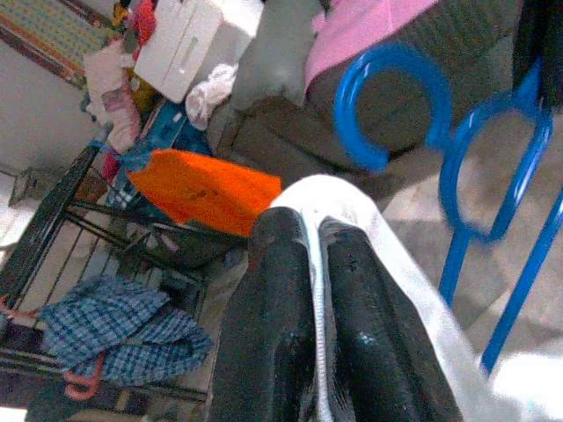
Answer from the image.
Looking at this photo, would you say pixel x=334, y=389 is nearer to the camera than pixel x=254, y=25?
Yes.

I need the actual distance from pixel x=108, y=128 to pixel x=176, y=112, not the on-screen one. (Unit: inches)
About 13.8 in.

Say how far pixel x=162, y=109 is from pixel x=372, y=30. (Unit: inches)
About 28.0 in.

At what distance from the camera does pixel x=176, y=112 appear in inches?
About 45.7 in.

